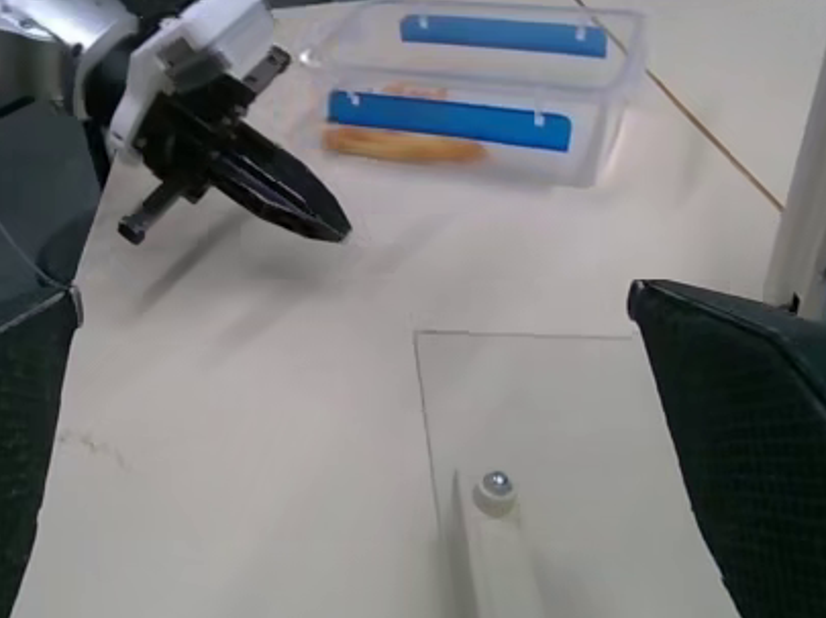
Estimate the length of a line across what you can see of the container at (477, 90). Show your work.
Actual size ≈ 17.1 cm
Edges: (323, 81), (629, 100)
Size in the image = √((629 − 323)² + (100 − 81)²) = 307 px
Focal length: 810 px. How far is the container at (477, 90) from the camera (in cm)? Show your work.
Depth = focal length × actual size / size in the image = 810 × 17.1 / 307 = 45.1 cm
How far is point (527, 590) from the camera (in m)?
0.240
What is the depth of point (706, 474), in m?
0.085
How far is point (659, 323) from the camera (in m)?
0.097
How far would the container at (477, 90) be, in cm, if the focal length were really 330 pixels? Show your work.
Depth = focal length × actual size / size in the image = 330 × 17.1 / 307 = 18.4 cm
